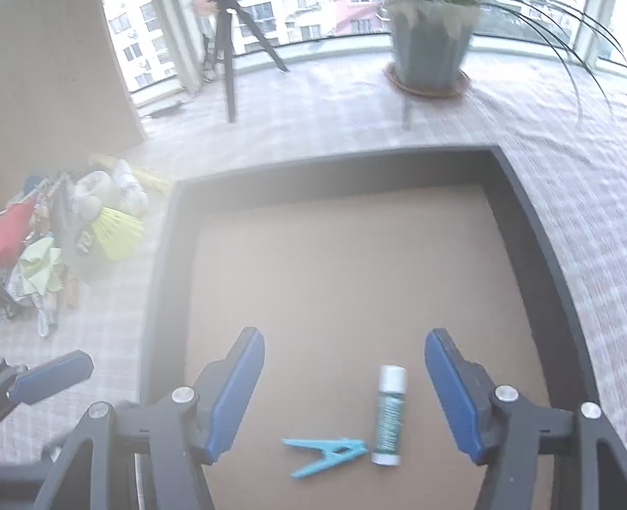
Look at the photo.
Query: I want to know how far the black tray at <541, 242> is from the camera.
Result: 0.195 metres
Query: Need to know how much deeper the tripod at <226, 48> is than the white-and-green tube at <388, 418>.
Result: 0.156 metres
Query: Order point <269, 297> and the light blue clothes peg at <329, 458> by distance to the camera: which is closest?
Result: the light blue clothes peg at <329, 458>
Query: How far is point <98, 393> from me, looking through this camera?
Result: 0.232 metres
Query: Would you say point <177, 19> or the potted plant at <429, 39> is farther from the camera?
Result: point <177, 19>
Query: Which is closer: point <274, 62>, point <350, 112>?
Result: point <350, 112>
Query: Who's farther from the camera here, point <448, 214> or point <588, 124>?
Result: point <588, 124>
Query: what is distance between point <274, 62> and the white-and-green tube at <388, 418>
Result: 0.540 metres
